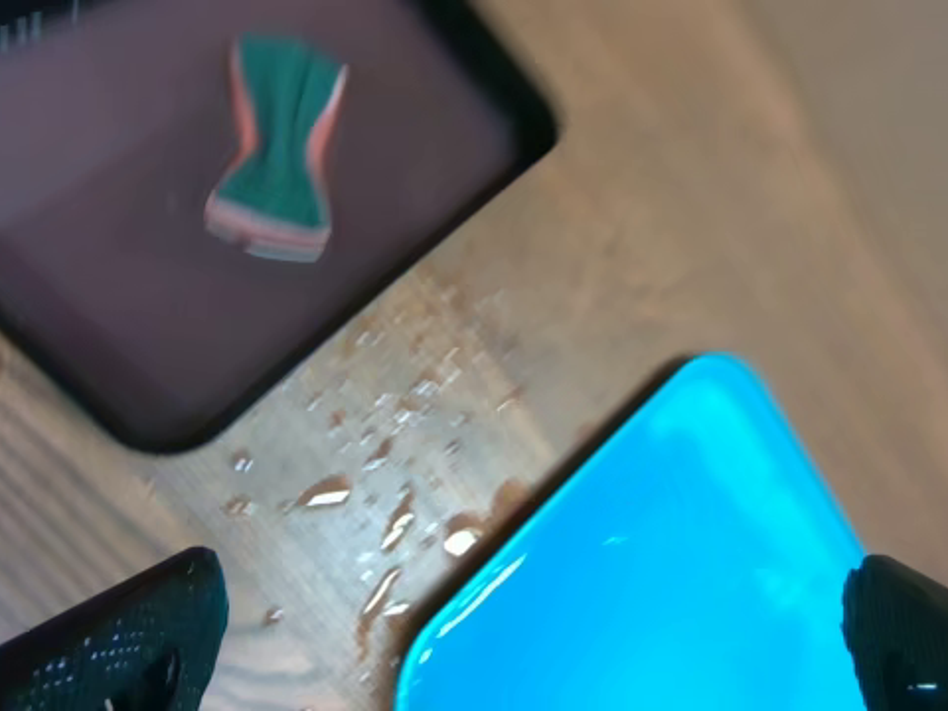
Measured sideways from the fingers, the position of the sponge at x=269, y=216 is 5 in to the left.
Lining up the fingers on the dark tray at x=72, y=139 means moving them 8 in to the left and 1 in up.
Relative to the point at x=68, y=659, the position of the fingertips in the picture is higher.
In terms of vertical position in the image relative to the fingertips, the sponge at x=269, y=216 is further up.
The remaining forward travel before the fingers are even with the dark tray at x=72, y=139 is 8 in.
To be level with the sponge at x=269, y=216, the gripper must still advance 8 in.
